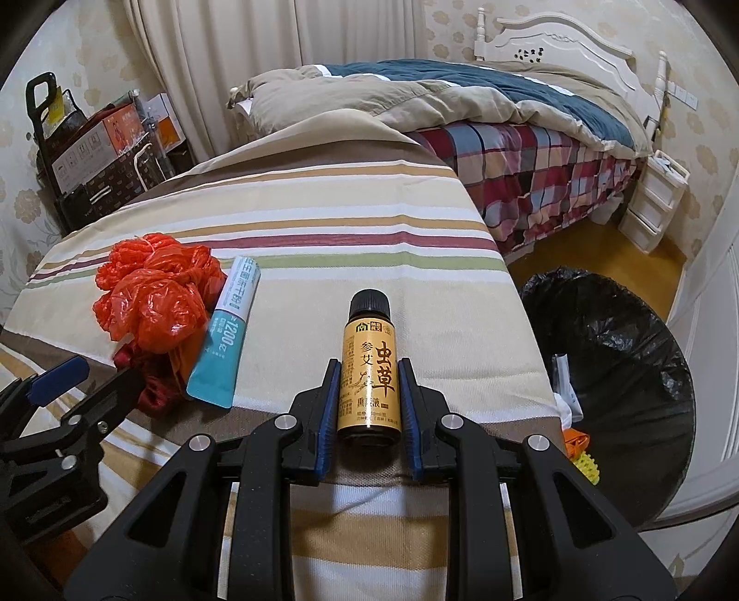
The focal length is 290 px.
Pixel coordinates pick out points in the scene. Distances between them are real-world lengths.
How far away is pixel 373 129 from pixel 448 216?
0.146m

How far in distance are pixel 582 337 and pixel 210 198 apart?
0.442 meters

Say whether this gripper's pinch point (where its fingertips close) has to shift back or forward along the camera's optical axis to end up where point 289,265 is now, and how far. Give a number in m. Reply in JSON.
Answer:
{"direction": "forward", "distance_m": 0.048}

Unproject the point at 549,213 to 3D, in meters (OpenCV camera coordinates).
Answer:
(0.523, -0.249, 0.689)

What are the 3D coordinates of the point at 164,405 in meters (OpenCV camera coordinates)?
(-0.095, 0.050, 0.099)

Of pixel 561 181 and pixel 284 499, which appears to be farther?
pixel 561 181

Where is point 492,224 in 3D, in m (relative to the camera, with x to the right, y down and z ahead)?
(0.267, -0.162, 0.572)

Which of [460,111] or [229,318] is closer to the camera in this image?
[229,318]

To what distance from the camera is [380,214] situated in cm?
20.6

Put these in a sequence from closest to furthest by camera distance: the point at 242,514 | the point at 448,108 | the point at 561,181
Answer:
the point at 242,514, the point at 448,108, the point at 561,181

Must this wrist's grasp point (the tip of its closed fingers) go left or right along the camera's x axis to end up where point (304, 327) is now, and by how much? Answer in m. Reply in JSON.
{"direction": "left", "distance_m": 0.035}

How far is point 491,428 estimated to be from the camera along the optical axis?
10.4 centimetres

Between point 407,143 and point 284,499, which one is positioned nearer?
point 284,499

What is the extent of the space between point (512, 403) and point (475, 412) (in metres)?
0.019

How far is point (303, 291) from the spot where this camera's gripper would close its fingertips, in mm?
65

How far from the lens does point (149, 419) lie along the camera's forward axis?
4.34 inches

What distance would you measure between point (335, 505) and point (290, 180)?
264 millimetres

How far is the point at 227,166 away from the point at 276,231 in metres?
0.182

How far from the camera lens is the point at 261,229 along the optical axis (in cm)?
20.7

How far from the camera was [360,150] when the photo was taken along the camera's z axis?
27.2 centimetres

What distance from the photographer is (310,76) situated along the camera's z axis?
751 millimetres

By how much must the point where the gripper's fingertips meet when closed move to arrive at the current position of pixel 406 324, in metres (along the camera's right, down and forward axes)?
(0.017, -0.023, 0.013)

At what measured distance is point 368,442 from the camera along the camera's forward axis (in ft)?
0.310

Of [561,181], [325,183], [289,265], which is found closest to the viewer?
[289,265]

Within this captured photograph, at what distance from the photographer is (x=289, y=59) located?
128.1cm

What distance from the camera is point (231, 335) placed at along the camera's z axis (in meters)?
0.132

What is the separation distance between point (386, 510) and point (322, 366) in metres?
0.072
